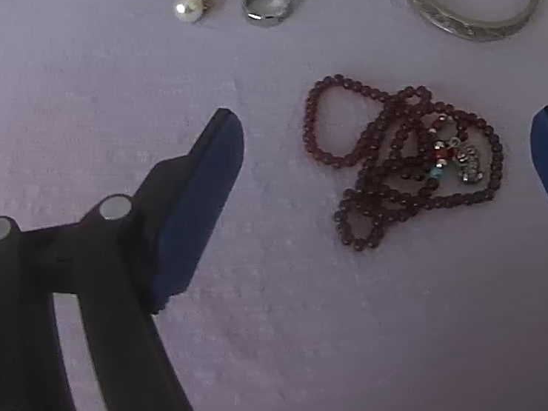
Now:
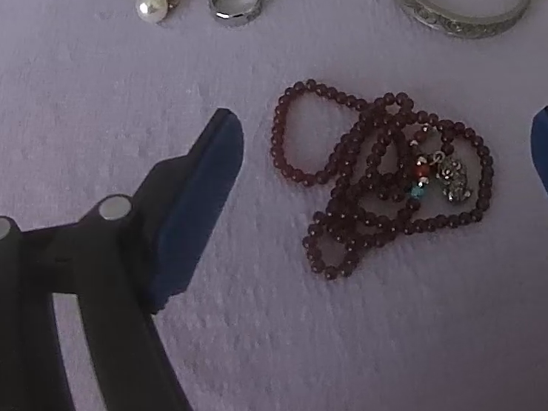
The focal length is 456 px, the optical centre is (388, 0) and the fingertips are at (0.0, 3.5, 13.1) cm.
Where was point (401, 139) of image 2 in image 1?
[421, 127]
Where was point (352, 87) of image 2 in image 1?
[376, 81]
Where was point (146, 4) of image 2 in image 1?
[183, 5]
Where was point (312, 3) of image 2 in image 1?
[337, 7]
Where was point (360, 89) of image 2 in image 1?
[383, 83]
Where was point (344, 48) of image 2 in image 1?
[368, 47]
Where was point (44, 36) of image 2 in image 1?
[80, 33]
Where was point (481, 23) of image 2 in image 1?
[491, 27]
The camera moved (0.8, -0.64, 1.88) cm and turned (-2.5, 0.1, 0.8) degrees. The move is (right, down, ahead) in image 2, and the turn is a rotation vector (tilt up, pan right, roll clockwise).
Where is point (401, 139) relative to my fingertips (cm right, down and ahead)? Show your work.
In image 1: (421, 127)
Lens distortion: small
With the camera's turn undone = (421, 127) rotated by (2.5, -0.1, -0.8) degrees = (421, 105)
Disparity in y = 105 - 139 = -34 px
Pixels from centre = 105 - 0 = 105 px
Depth = (focal length * move down - pixels from centre * move ahead) / disparity = (456 * (-0.64) - 105 * 1.88) / (-34) = (-291.84 - 197.4) / (-34) = -489.24 / (-34) = 14.4 cm
Right of the camera = (x - centre x) * depth / focal length = (401 - 388) * 14.4 / 456 = 0.4 cm
Down from the camera = (y - centre y) * depth / focal length = (139 - 0) * 14.4 / 456 = 4.4 cm
Offset = (right, down, depth) - fingertips = (0.4, 4.4, 14.4) - (0.0, 3.5, 13.1) = (0.4, 0.9, 1.3) cm
Between the fingers? maybe
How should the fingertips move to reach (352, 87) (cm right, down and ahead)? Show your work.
In image 1: (376, 81)
Lens distortion: small
With the camera's turn undone = (376, 81) rotated by (2.5, -0.1, -0.8) degrees = (376, 61)
Disparity in y = 61 - 87 = -26 px
Pixels from centre = 61 - 0 = 61 px
Depth = (focal length * move down - pixels from centre * move ahead) / disparity = (456 * (-0.64) - 61 * 1.88) / (-26) = (-291.84 - 114.68) / (-26) = -406.52 / (-26) = 15.6 cm
Right of the camera = (x - centre x) * depth / focal length = (352 - 388) * 15.6 / 456 = -1.2 cm
Down from the camera = (y - centre y) * depth / focal length = (87 - 0) * 15.6 / 456 = 3.0 cm
Offset = (right, down, depth) - fingertips = (-1.2, 3.0, 15.6) - (0.0, 3.5, 13.1) = (-1.2, -0.5, 2.5) cm
Between the fingers? no
